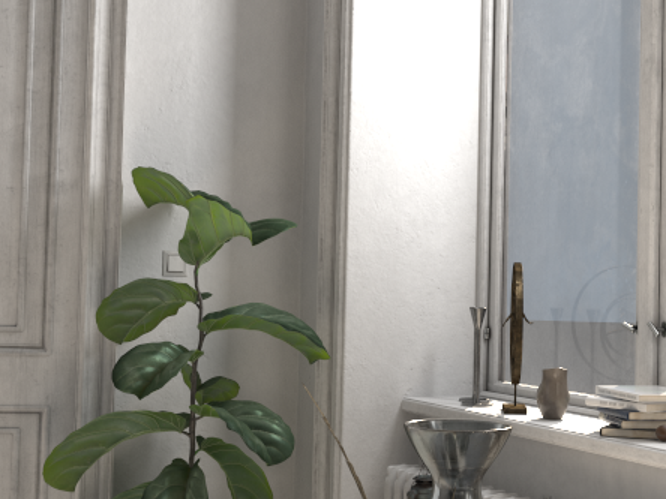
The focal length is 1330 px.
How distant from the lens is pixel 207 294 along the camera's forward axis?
394cm

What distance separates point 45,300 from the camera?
13.7 ft

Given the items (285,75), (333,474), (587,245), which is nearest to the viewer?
(587,245)

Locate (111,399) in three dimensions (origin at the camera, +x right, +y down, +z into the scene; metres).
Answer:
(-0.67, 0.46, 4.13)

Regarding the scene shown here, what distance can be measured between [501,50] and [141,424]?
161cm

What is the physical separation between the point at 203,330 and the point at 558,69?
1305 mm

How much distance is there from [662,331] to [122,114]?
1.78m

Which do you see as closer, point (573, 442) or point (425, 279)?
point (573, 442)

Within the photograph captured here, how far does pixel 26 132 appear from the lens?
4165 mm

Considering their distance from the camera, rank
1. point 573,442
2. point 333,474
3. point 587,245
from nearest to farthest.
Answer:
point 573,442
point 587,245
point 333,474

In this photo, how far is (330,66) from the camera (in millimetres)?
4172

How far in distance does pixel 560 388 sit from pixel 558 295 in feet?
1.47

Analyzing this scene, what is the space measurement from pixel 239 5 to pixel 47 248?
39.1 inches

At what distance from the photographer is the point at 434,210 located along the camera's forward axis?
4213 millimetres

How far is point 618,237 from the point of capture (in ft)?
12.0

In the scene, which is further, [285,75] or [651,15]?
[285,75]

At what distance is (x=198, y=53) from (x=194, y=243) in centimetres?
74

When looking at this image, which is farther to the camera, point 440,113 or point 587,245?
point 440,113

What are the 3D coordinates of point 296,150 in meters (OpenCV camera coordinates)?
(-0.12, -0.33, 4.42)

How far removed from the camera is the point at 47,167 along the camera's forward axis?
4.17 m

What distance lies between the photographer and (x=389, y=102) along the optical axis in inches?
164

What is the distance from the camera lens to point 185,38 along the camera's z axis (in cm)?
427

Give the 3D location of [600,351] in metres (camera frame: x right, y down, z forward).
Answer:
(0.75, 0.29, 3.71)
